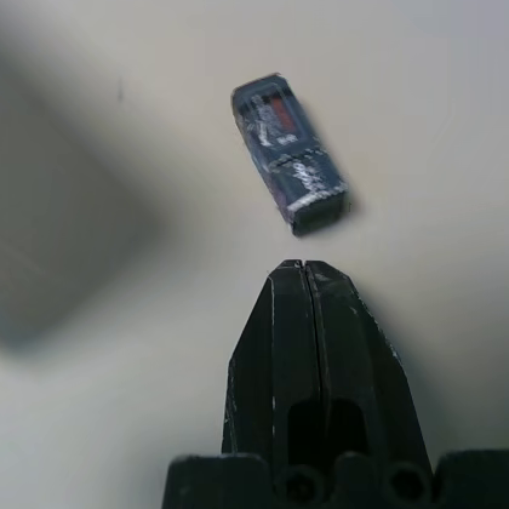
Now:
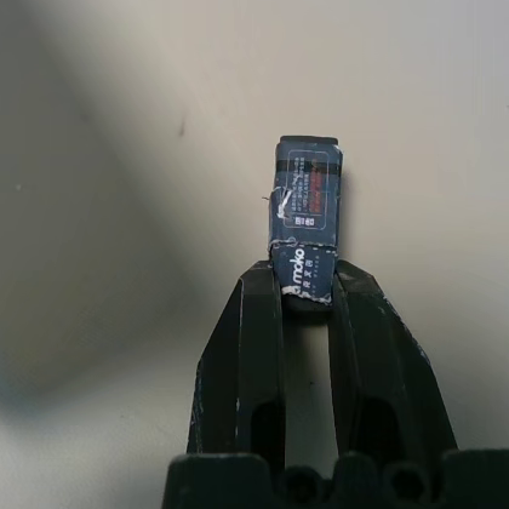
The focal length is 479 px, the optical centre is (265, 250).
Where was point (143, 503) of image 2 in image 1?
[173, 358]
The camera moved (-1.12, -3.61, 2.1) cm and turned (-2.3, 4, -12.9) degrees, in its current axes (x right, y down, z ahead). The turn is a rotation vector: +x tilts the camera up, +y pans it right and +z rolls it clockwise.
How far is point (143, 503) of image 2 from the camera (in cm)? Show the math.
Same point in image 1: (173, 358)
Lens distortion: small
Without the rotation = (173, 358) rotated by (2.3, -4, 12.9) degrees = (119, 313)
Disparity in y = 313 - 503 = -190 px
Pixels from centre = 313 - 250 = 63 px
Depth = (focal length * move down - pixels from centre * move ahead) / disparity = (479 * (-3.61) - 63 * 2.1) / (-190) = (-1729.19 - 132.3) / (-190) = -1861.49 / (-190) = 9.8 cm
